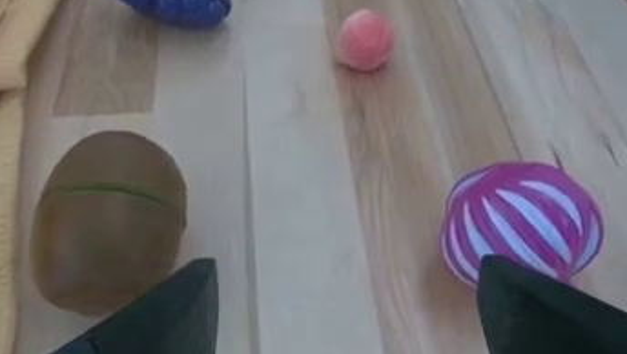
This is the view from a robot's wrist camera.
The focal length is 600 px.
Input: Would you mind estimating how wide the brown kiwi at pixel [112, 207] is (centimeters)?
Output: I'd put it at 4.9 centimeters.
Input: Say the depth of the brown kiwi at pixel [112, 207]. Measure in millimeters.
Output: It's 191 millimeters away.
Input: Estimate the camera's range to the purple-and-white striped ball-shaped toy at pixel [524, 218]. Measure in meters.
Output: Roughly 0.191 meters from the viewpoint.
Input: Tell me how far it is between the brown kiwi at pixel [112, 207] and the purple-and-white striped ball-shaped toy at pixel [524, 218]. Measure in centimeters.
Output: The distance is about 13.3 centimeters.
